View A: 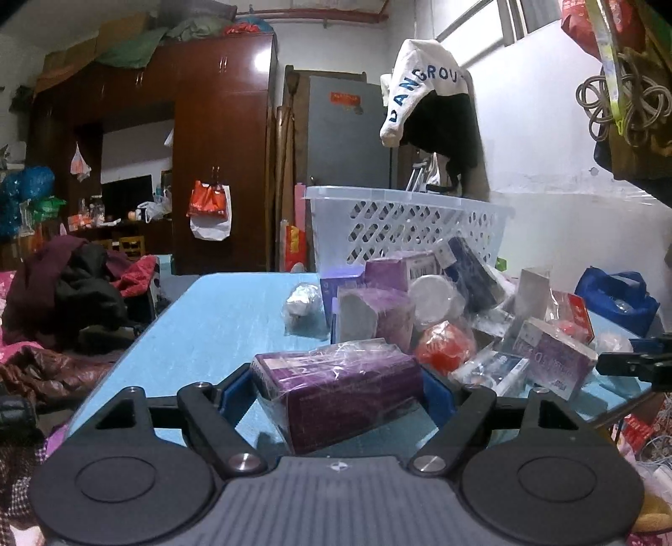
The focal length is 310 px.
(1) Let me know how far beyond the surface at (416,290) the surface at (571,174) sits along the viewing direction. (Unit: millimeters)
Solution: 496
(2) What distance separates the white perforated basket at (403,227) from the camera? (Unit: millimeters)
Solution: 355
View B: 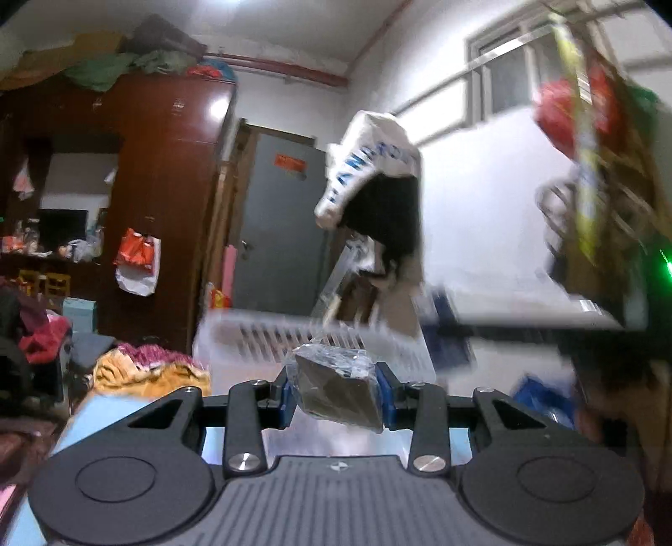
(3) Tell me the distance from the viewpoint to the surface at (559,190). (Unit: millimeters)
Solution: 508
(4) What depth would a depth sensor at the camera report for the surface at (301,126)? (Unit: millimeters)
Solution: 2736
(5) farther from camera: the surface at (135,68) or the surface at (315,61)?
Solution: surface at (315,61)
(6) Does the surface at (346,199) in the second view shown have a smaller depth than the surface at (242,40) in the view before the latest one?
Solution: Yes.
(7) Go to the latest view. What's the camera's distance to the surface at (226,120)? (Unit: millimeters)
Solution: 2192
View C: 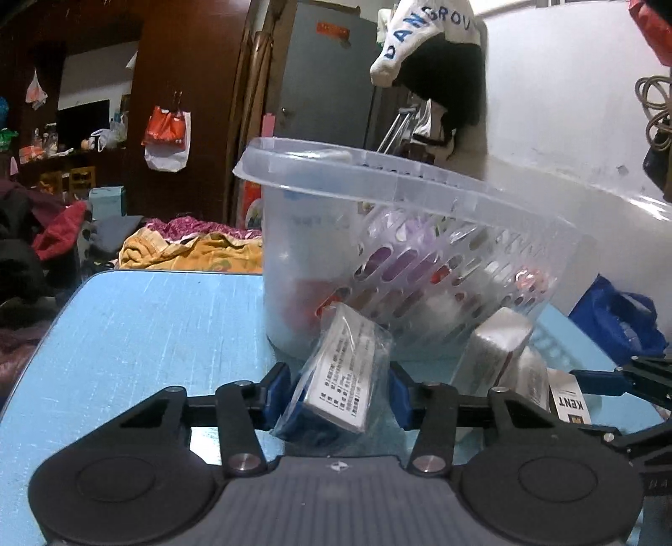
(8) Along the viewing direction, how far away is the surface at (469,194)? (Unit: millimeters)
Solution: 150
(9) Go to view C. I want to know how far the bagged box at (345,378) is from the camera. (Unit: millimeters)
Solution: 127
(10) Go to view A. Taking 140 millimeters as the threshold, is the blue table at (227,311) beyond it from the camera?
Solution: Yes.
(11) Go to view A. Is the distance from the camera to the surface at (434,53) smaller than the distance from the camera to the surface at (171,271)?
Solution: Yes.
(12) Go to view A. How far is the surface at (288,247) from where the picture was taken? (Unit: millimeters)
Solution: 2596
